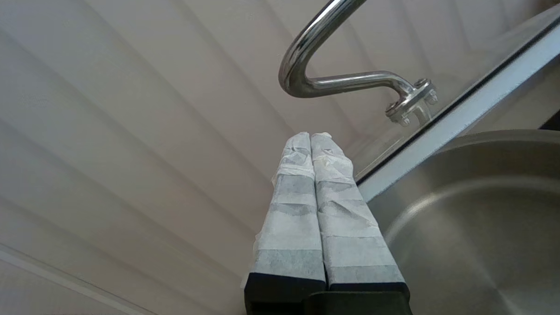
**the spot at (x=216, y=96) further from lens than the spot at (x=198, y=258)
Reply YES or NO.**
NO

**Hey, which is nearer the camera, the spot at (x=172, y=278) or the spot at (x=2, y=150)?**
Should be the spot at (x=2, y=150).

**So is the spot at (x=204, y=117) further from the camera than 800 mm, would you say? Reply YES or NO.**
NO

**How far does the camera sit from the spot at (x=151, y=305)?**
The spot at (x=151, y=305) sits about 467 mm away.

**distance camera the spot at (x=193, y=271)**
I'd estimate 470 mm.

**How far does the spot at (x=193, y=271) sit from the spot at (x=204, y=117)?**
Roughly 249 mm in a straight line.

